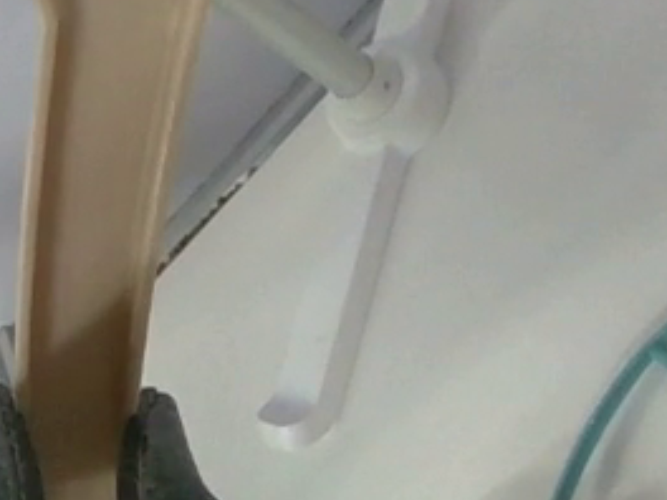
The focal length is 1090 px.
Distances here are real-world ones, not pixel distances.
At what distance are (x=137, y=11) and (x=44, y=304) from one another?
34mm

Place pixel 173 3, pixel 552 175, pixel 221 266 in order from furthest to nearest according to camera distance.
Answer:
pixel 221 266 > pixel 552 175 > pixel 173 3

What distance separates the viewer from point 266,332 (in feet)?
1.984

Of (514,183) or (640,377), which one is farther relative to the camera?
(514,183)

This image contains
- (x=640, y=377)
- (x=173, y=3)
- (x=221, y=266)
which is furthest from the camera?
(x=221, y=266)

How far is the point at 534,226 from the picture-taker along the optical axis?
527 millimetres

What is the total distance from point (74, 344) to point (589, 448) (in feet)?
1.226

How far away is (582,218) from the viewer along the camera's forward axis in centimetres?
51.4

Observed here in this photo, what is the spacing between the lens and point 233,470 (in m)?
0.586

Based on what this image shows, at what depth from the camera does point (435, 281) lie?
1.803ft

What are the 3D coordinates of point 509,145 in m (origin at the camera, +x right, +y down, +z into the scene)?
(0.080, -0.050, 0.550)

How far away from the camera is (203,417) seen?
24.10 inches

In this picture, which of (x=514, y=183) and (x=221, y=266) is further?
(x=221, y=266)

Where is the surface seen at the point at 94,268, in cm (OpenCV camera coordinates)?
(-2.7, 0.2, 12.0)

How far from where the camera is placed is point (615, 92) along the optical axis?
52.5 centimetres

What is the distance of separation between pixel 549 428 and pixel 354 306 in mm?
118

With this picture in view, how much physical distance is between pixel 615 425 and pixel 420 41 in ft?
0.718

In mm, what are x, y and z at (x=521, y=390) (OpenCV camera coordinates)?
(79, 62, 504)

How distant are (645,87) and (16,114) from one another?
1.132 feet

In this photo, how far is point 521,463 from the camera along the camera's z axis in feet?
1.618

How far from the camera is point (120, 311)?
0.400 feet

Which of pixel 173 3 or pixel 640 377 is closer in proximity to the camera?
pixel 173 3

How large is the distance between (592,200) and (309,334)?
14.8 cm
